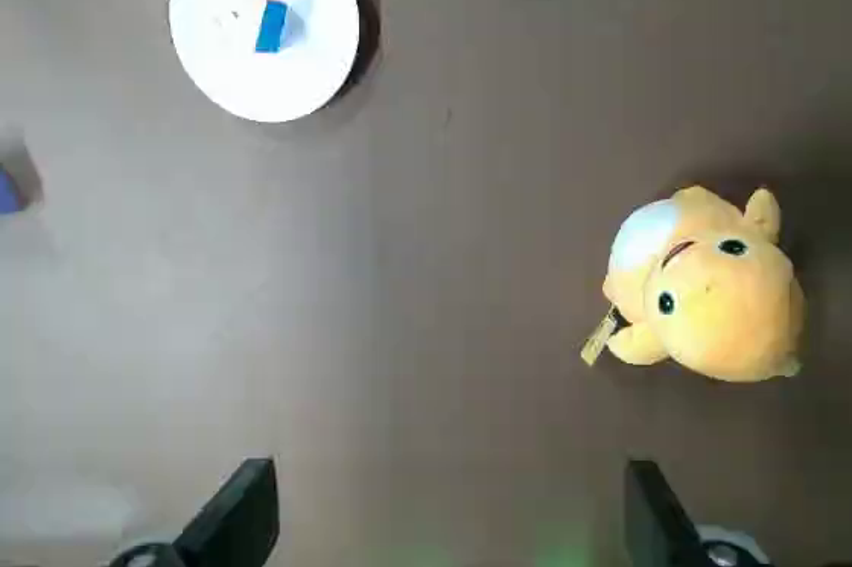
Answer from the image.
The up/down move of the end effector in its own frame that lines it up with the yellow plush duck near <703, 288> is 4 mm up.
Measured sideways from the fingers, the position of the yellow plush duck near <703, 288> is 155 mm right.
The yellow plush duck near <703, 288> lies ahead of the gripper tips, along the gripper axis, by 250 mm.
